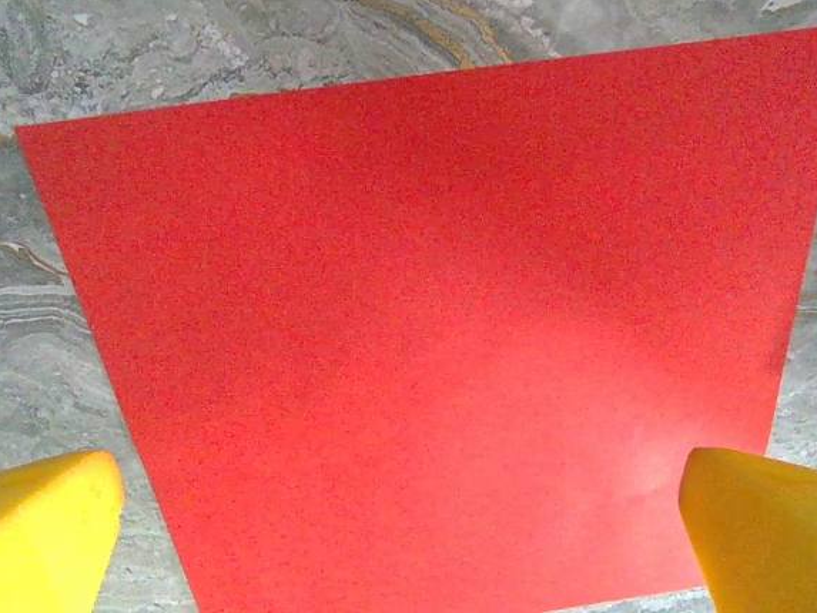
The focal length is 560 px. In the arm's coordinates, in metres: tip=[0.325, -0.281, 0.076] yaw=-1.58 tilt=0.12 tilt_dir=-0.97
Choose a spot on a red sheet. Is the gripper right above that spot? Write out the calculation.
Red sheet: pixel (427, 327)
Where the gripper would land: (376, 324)
Offset right in the picture ~ 0.014 m
Offset up in the picture ~ -0.002 m
Picture right, in the arm's axes = (cos(yaw), sin(yaw)) = (cos(-1.58), sin(-1.58)) = (-0.009, -1.000)
Picture up, in the arm's axes = (-sin(yaw), cos(yaw)) = (1.000, -0.009)
Move = offset right * picture right + offset up * picture up = 0.014 * (-0.009, -1.000) + (-0.002) * (1.000, -0.009) = (-0.002, -0.014) m
New position = tip + move = (0.325, -0.281) + (-0.002, -0.014) = (0.323, -0.295) m
Length of the move = sqrt((-0.002)**2 + (-0.014)**2) = 0.014 m
Lined up (within 0.02 m)? 0.014 < 0.02, so yes
